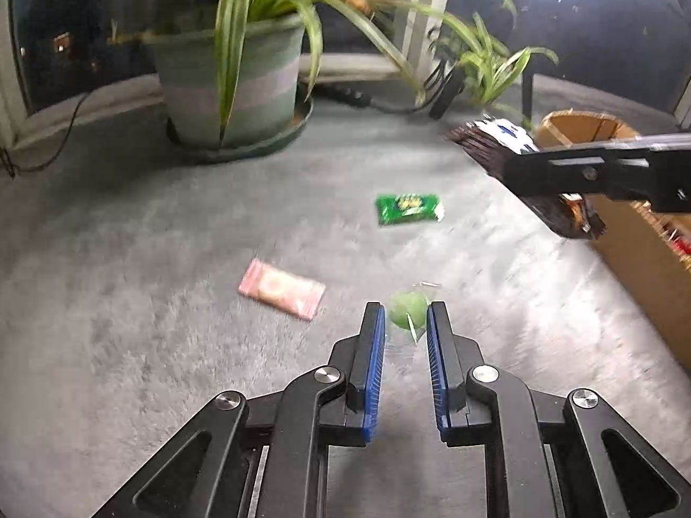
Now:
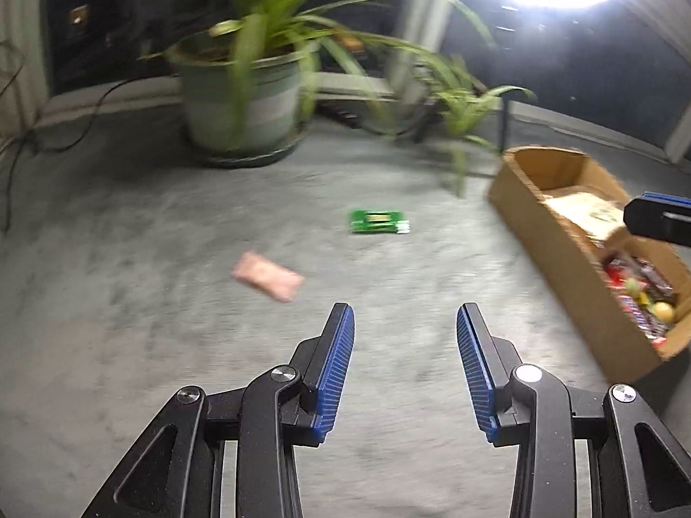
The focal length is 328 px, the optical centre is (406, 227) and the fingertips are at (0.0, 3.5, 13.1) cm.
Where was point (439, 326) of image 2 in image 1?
[503, 328]
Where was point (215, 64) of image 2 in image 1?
[196, 36]
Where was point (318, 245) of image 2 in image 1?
[340, 245]
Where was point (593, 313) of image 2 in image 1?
[661, 291]
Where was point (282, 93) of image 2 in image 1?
[278, 70]
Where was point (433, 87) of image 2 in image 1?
[453, 52]
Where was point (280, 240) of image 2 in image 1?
[293, 242]
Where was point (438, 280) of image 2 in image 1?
[491, 271]
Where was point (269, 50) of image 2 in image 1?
[260, 20]
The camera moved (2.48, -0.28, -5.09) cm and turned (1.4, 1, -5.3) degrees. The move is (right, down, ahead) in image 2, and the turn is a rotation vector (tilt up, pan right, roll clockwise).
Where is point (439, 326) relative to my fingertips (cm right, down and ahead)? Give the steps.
Same point in image 1: (503, 328)
Lens distortion: too large to triangulate
Estimated depth ~ 23.8 cm
Right of the camera ~ 2.5 cm
Down from the camera ~ 7.5 cm
Offset = (right, down, depth) - fingertips = (2.5, 7.5, 23.8) - (0.0, 3.5, 13.1) = (2.5, 4.0, 10.7) cm
Between the fingers? no
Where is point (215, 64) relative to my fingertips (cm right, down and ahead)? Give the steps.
Same point in image 1: (196, 36)
Lens distortion: too large to triangulate
Estimated depth ~ 20.7 cm
Right of the camera ~ -15.4 cm
Down from the camera ~ -13.2 cm
Offset = (right, down, depth) - fingertips = (-15.4, -13.2, 20.7) - (0.0, 3.5, 13.1) = (-15.4, -16.7, 7.6) cm
Between the fingers? no
